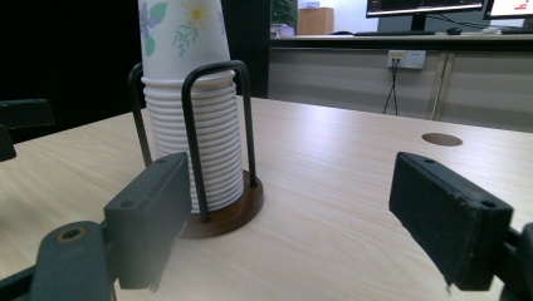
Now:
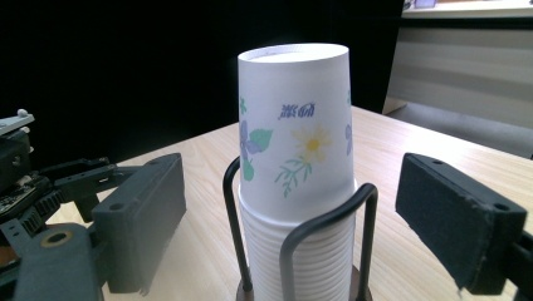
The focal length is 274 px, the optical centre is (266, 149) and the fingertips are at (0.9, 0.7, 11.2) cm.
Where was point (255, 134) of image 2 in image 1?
[154, 9]
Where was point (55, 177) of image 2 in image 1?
out of view
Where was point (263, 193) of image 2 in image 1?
[163, 58]
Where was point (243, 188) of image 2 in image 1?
[146, 65]
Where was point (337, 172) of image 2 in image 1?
[216, 44]
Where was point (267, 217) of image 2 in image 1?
[167, 79]
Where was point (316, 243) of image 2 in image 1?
[207, 99]
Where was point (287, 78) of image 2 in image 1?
out of view
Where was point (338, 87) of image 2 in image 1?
out of view
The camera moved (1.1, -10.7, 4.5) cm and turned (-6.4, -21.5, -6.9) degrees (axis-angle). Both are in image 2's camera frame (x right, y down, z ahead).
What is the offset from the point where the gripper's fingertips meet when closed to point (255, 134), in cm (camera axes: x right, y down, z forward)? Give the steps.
In image 1: (154, 9)
Lens distortion: small
Corrected for the turn = (154, 9) rotated by (6.4, 21.5, 6.9) degrees = (278, -28)
Parallax in y = -28 − 134 = -162 px
Pixels from centre = -28 − 149 = -177 px
Depth = (focal length × move down − pixels from centre × move ahead) ÷ parallax = (274 × (-10.7) − (-177) × 4.5) ÷ (-162) = (-2931.8 − (-796.5)) ÷ (-162) = -2135.3 ÷ (-162) = 13.2 cm
Right of the camera = (x − centre x) × depth ÷ focal length = (255 − 266) × 13.2 ÷ 274 = -0.5 cm
Down from the camera = (y − centre y) × depth ÷ focal length = (134 − 149) × 13.2 ÷ 274 = -0.7 cm
From the fingertips = (right, down, depth) − fingertips = (-0.5, -0.7, 13.2) − (0.9, 0.7, 11.2) = (-1.4, -1.4, 2.0) cm
Between the fingers? no
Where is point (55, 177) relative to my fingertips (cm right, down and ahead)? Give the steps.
In image 1: out of view, so can't triangulate
Depth ≈ 23.6 cm
Right of the camera = (x − centre x) × depth ÷ focal length = (55 − 266) × 23.6 ÷ 274 = -18.2 cm
Down from the camera = (y − centre y) × depth ÷ focal length = (177 − 149) × 23.6 ÷ 274 = 2.4 cm
From the fingertips = (right, down, depth) − fingertips = (-18.2, 2.4, 23.6) − (0.9, 0.7, 11.2) = (-19.1, 1.7, 12.4) cm
Between the fingers? no
